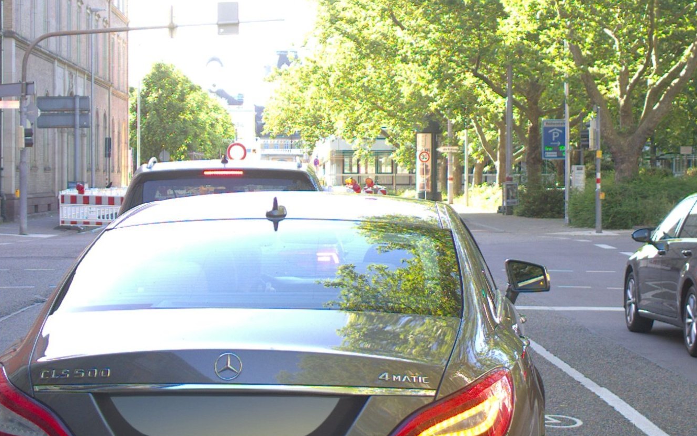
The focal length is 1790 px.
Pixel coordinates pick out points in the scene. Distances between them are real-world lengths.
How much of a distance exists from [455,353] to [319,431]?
1.46ft

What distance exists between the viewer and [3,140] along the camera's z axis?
5381 cm

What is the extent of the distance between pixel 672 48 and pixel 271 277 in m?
48.8

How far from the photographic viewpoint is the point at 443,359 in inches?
202

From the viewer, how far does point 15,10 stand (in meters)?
56.0

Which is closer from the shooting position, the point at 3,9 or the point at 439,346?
the point at 439,346

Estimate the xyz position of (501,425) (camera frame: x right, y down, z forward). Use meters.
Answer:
(0.45, 0.61, 5.34)

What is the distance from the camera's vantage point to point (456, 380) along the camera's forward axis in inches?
203

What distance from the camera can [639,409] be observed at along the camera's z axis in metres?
11.9

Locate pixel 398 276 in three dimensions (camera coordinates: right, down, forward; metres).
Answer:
(0.17, 0.19, 5.98)

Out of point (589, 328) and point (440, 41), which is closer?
point (589, 328)

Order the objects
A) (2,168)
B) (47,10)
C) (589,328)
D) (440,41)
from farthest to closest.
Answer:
(440,41), (47,10), (2,168), (589,328)

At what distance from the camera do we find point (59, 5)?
209ft

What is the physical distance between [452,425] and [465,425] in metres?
0.04

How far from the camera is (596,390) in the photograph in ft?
42.4

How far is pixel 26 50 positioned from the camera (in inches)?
2222

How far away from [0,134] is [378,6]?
2240 centimetres

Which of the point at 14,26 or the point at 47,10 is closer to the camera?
the point at 14,26

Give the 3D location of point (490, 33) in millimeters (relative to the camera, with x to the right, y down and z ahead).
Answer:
(5194, -6723, 65787)

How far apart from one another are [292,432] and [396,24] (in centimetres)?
6852

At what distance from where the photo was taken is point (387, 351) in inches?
202

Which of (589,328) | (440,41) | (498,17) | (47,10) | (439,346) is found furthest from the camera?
(440,41)

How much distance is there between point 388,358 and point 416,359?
8 cm
